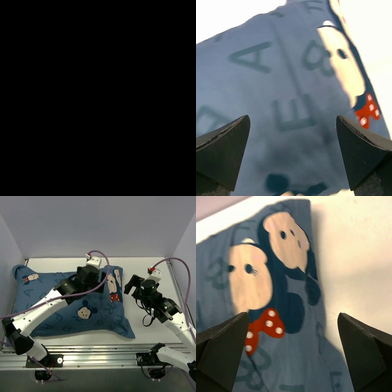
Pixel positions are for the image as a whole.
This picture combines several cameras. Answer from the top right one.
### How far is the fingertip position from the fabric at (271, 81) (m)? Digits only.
0.090

